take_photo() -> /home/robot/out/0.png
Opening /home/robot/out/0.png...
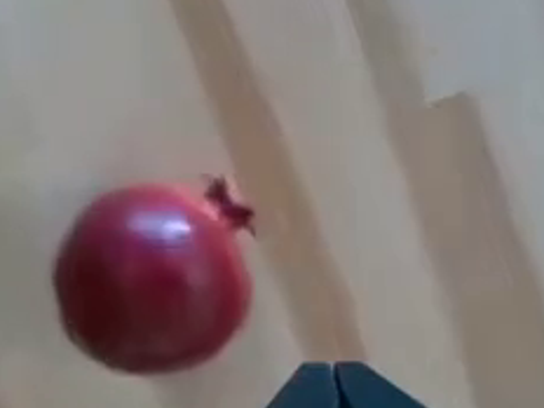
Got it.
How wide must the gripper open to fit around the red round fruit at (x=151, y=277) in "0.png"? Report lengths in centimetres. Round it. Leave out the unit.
5

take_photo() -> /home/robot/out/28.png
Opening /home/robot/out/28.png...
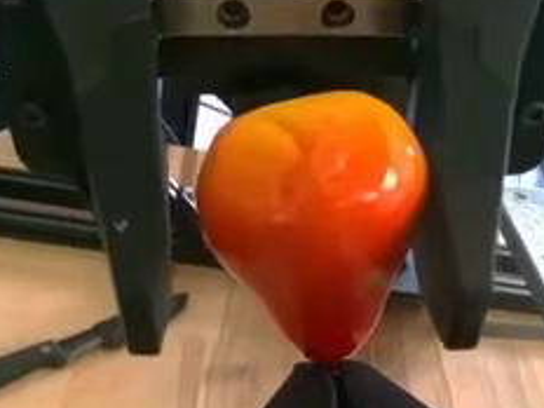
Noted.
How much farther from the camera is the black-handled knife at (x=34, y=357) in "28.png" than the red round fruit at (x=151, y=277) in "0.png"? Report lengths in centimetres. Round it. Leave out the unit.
33

